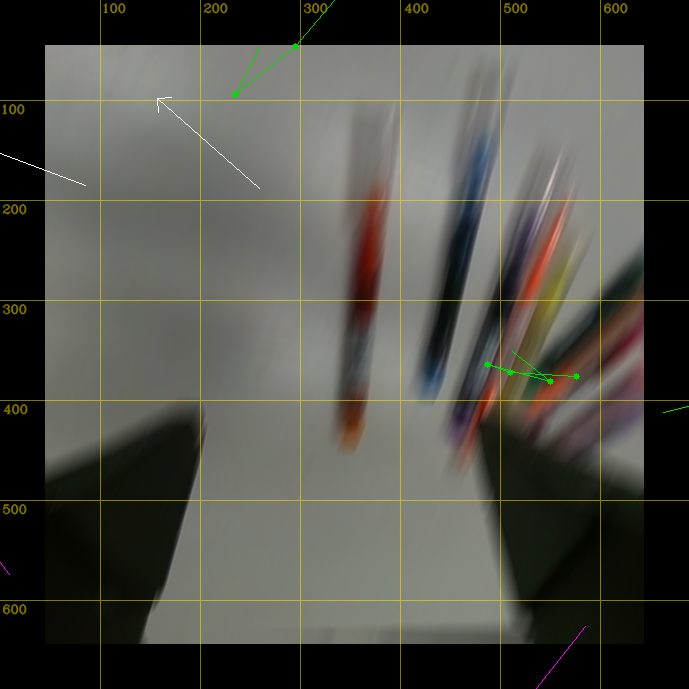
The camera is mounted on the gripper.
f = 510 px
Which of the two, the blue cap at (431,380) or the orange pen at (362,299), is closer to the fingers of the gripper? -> orange pen
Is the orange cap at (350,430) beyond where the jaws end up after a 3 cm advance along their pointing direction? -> Yes
